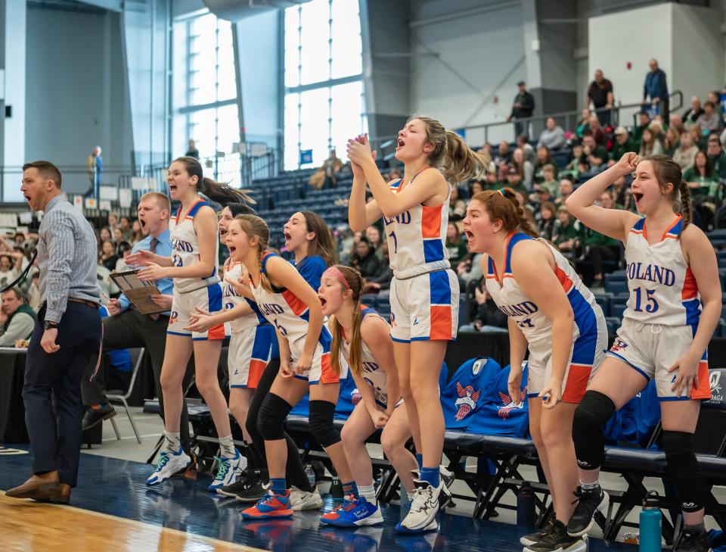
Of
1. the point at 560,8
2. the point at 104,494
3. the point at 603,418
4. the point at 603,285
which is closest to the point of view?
the point at 603,418

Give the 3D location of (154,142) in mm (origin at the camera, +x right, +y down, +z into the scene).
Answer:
(-6256, -3996, 28016)

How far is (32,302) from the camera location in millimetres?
11945

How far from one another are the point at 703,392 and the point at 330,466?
279 centimetres

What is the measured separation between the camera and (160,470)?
5.53 metres

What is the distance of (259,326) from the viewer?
5.20m

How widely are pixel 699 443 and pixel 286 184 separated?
644 inches

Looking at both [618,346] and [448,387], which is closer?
[618,346]

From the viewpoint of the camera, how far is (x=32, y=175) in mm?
4980

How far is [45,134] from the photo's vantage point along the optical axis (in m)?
28.2

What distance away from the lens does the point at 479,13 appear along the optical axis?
21.8m

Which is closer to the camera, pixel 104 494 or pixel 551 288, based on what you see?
pixel 551 288

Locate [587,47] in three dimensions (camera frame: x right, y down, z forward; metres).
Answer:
(4.73, -4.80, 19.62)

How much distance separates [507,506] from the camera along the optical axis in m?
4.77

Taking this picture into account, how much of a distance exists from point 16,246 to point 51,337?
10618 millimetres

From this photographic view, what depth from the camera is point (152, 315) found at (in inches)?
229

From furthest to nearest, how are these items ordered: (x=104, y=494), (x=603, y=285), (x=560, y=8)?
(x=560, y=8)
(x=603, y=285)
(x=104, y=494)

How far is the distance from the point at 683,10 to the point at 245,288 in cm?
1426

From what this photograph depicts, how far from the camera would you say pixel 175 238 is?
5.50 meters

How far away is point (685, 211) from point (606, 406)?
0.84m

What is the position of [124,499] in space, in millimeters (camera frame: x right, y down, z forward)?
(-1284, 1200, 5020)

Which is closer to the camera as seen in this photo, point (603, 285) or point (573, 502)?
point (573, 502)

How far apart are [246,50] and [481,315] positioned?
17721 mm
